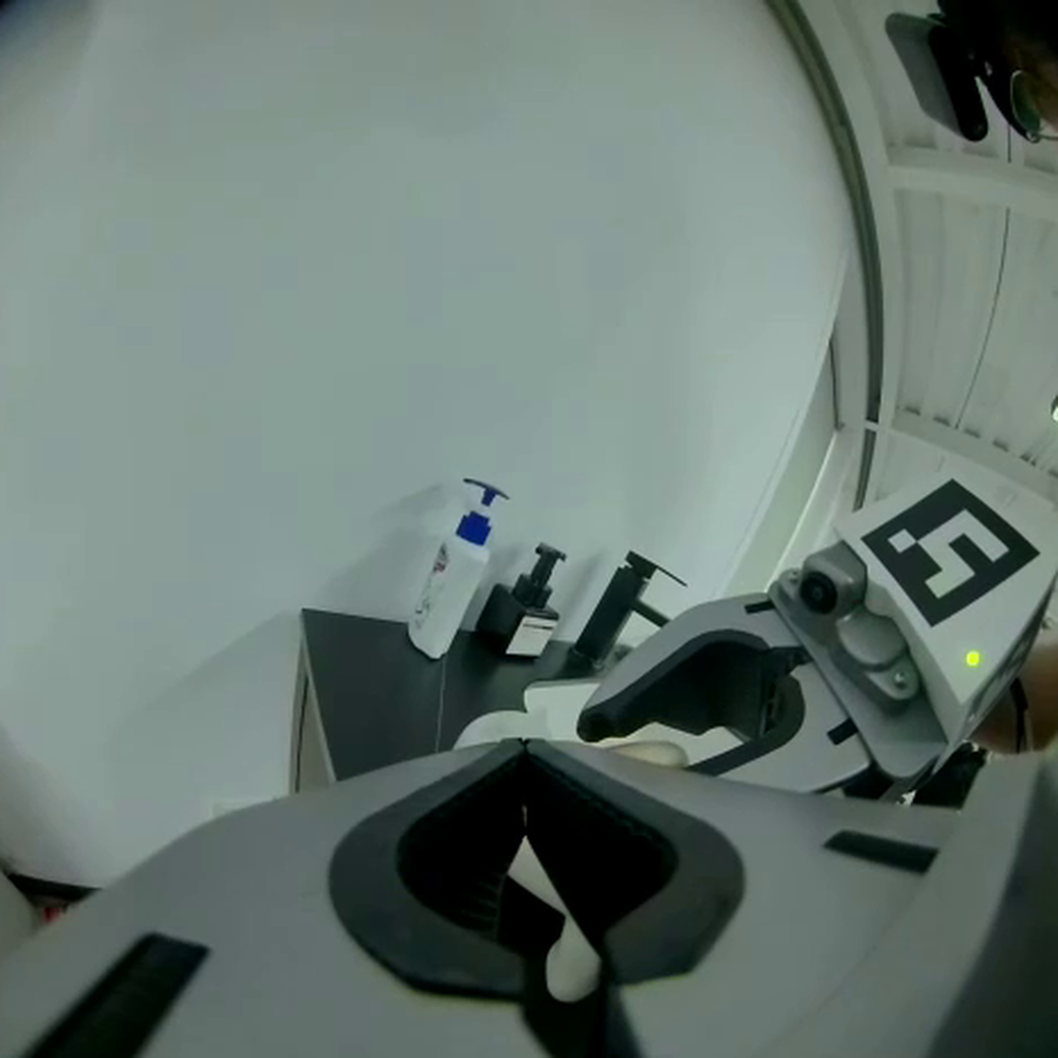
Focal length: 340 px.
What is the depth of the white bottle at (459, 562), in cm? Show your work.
Physical size: about 17.0 cm
Edge pixels: (425, 652), (490, 485)
Size in the image = sqrt((490 - 425)^2 + (652 - 485)^2) = 179 px
Distance from the camera = focal length * physical size / size in the image = 340 * 17.0 / 179 = 32.3 cm
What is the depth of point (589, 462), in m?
0.425
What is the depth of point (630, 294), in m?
0.340
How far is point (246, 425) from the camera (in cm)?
21.1
